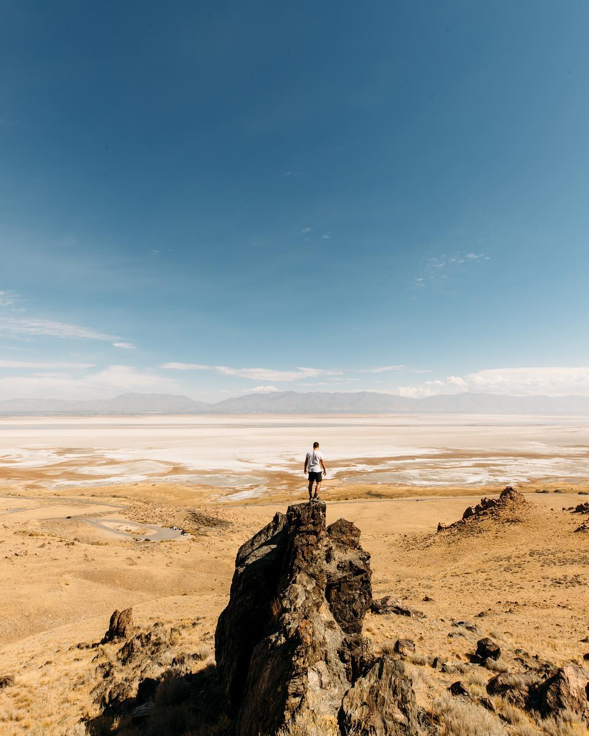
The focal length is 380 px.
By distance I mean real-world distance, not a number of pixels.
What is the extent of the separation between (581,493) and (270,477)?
42.5 m

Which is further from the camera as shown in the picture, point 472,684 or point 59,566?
point 59,566

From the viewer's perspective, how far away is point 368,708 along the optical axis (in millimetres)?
5797

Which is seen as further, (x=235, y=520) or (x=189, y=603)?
(x=235, y=520)

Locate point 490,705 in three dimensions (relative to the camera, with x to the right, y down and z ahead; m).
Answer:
(4.14, 7.11, 7.91)

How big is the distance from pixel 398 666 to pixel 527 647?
8.21 metres

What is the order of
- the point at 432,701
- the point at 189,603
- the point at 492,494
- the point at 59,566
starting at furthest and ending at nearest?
the point at 492,494 → the point at 59,566 → the point at 189,603 → the point at 432,701

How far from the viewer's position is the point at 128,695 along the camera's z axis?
1003cm

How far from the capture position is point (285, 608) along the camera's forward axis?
768 centimetres

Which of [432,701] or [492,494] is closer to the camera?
[432,701]

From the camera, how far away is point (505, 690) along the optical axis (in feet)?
27.2

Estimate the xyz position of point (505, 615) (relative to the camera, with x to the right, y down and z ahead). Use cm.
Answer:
(837, 982, 1486)

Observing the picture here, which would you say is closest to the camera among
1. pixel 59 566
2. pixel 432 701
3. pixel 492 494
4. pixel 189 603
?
pixel 432 701

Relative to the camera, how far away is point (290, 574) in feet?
29.3

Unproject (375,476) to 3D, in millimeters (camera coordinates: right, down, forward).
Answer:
(13692, 18395, 63438)

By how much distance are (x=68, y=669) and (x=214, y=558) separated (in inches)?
644

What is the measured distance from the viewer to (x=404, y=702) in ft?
19.8

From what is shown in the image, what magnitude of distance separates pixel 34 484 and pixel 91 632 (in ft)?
160

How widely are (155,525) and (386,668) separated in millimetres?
35169

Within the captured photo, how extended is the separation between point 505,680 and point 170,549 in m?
26.4

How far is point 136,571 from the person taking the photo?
80.8ft

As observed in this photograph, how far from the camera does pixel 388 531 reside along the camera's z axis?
110 feet

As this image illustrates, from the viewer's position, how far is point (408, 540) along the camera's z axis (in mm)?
30062
